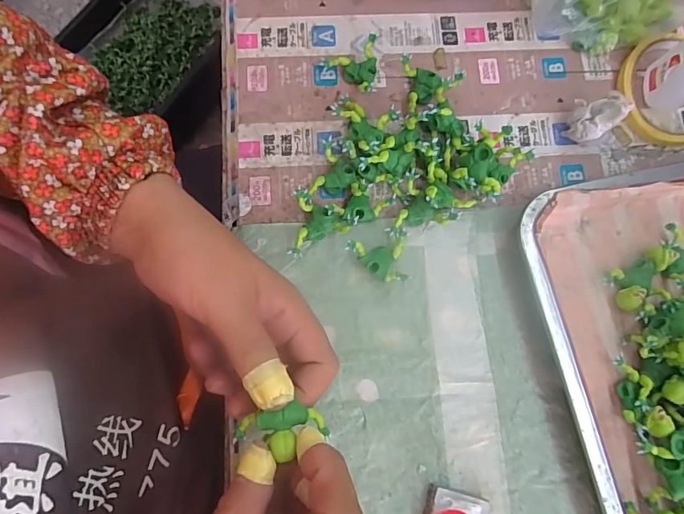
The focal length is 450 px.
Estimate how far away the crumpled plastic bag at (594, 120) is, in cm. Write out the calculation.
Edge pixels: (567, 123), (633, 107)
Physical size: about 5.3 cm
Size in the image = sqrt((633 - 567)^2 + (123 - 107)^2) = 68 px
Depth = focal length * physical size / size in the image = 450 * 5.3 / 68 = 35.1 cm
